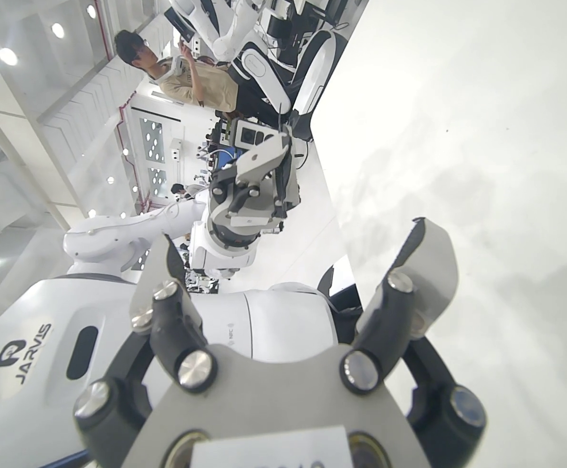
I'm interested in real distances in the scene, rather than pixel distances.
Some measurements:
[request] distance between the spot at pixel x=358, y=176 and the spot at pixel x=506, y=373? Answer in a sentence.
[reply] Taking depth into account, the spot at pixel x=358, y=176 and the spot at pixel x=506, y=373 are 26.3 cm apart.
[request] distance between the spot at pixel x=463, y=67 and the spot at pixel x=152, y=112? Answer in a sentence.
[reply] Taking depth into account, the spot at pixel x=463, y=67 and the spot at pixel x=152, y=112 are 581.5 cm apart.
[request] distance between the spot at pixel x=349, y=230 and the spot at pixel x=523, y=307? Answer in a sentence.
[reply] Taking depth into account, the spot at pixel x=349, y=230 and the spot at pixel x=523, y=307 are 20.7 cm apart.
[request] In this picture, how far from the camera is the spot at pixel x=349, y=230? Answer in a sentence.
[reply] The spot at pixel x=349, y=230 appears at a camera distance of 33.9 cm.
[request] Which sits closer to the camera, the spot at pixel x=506, y=373 or the spot at pixel x=358, y=176, in this frame? Answer in a sentence.
[reply] Looking at the spot at pixel x=506, y=373 and the spot at pixel x=358, y=176, what sits nearer the lens is the spot at pixel x=506, y=373.
[request] What's the camera's distance to the spot at pixel x=463, y=67? Use a full sentence.
[reply] The distance between the camera and the spot at pixel x=463, y=67 comes out to 20.0 cm.
